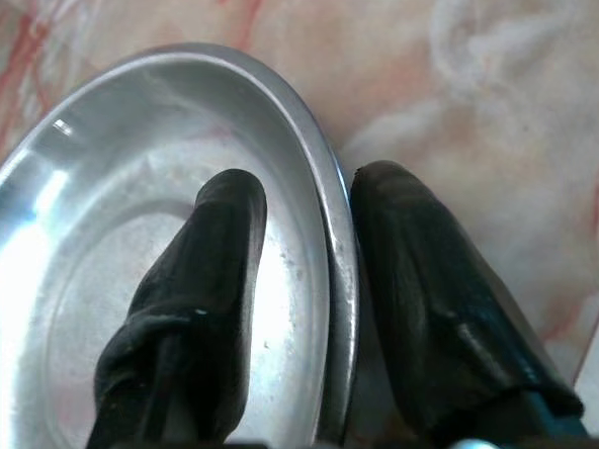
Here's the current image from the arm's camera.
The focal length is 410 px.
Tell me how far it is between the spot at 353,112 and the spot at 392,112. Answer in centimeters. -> ~1.4 centimeters
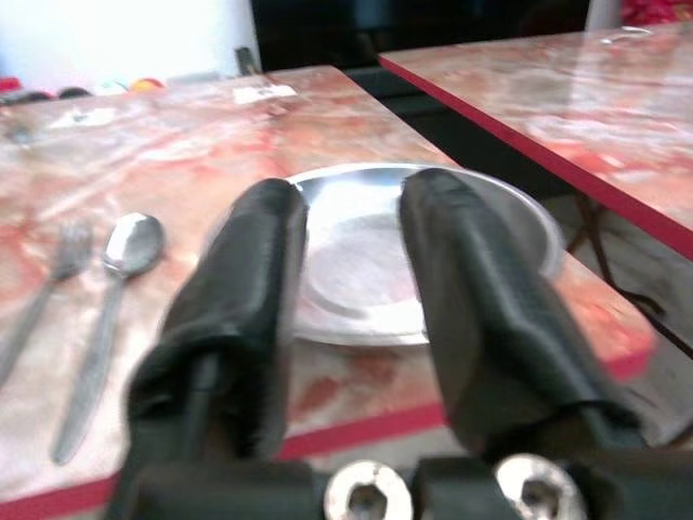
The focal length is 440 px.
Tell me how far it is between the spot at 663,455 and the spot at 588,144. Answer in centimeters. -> ~40.2 centimeters
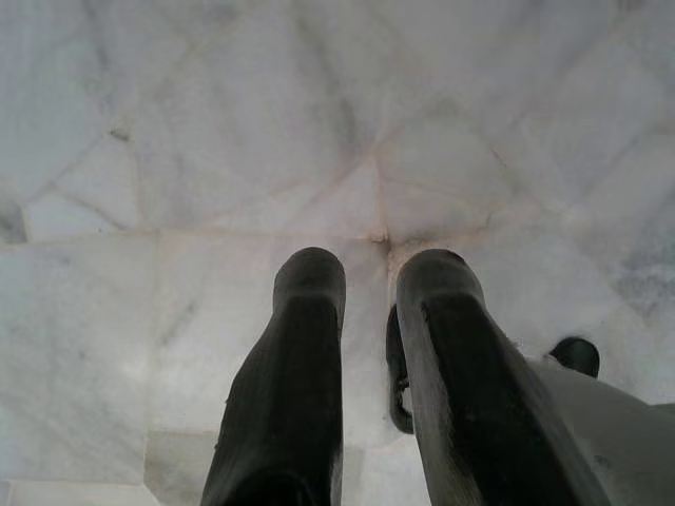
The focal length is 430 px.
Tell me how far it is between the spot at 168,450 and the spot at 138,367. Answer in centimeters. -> ~13.4 centimeters
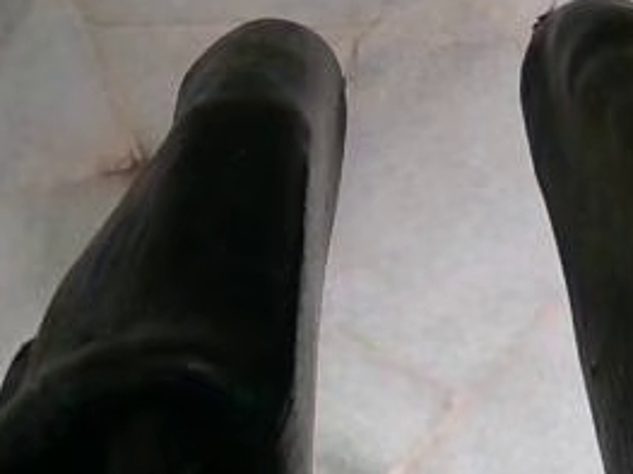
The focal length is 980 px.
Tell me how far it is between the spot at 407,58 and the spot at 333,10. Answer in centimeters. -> ~5.9 centimeters
